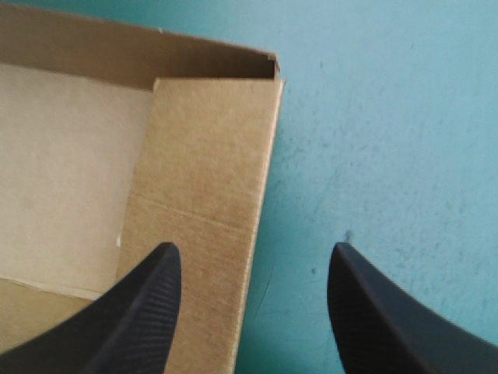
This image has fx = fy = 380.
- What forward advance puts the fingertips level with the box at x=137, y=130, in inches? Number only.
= 8.1
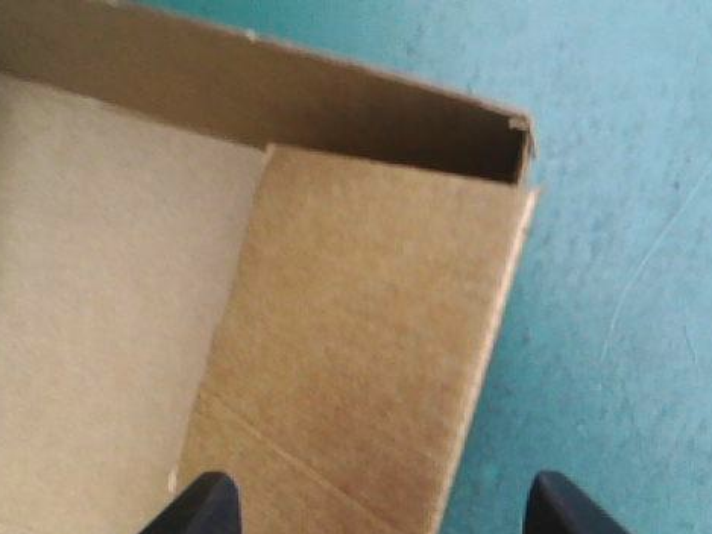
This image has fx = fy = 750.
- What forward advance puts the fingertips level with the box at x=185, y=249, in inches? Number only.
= 7.0
